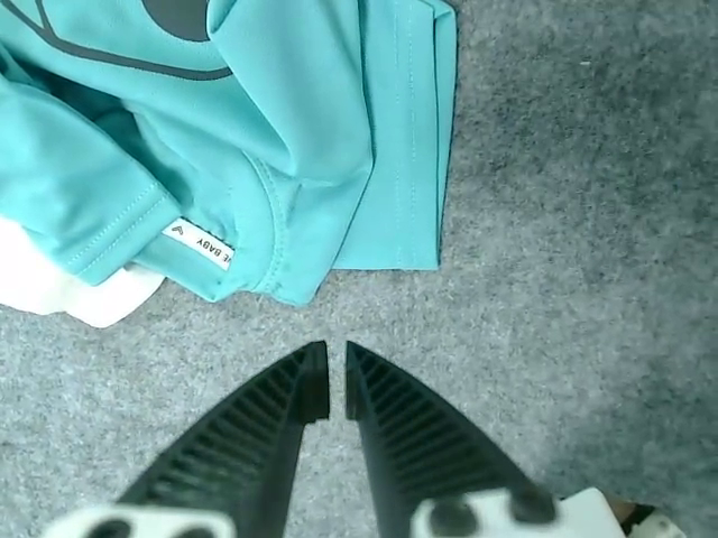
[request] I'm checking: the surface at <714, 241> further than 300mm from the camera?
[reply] nope
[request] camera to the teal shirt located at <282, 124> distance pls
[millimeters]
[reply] about 193mm
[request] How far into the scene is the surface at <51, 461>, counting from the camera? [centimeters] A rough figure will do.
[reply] about 28cm
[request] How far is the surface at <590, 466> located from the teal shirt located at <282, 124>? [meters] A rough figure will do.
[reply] about 0.20m
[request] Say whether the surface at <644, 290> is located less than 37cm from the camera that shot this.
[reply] yep
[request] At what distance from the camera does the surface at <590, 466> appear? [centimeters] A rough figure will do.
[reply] about 23cm
